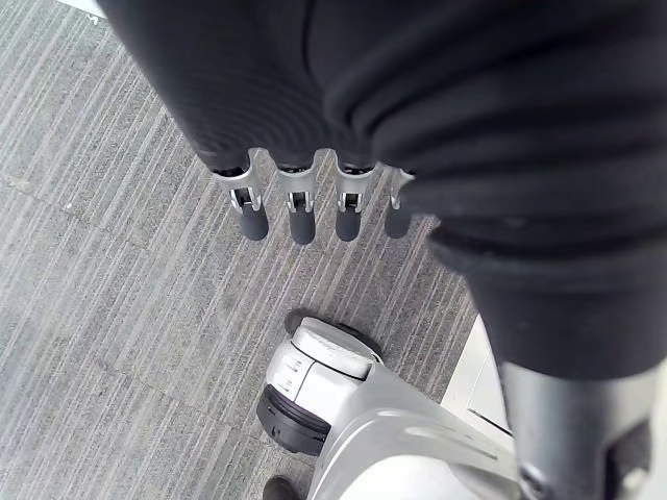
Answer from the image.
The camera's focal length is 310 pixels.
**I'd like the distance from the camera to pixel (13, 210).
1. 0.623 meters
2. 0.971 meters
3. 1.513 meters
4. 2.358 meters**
1

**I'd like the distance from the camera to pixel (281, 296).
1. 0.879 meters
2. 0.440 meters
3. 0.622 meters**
3

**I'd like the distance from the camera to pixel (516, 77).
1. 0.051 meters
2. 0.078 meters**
1

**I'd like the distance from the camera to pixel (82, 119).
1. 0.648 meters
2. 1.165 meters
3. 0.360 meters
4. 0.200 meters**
1

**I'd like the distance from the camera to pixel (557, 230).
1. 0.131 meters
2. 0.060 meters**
2

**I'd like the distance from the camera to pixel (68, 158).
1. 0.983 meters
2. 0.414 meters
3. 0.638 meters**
3

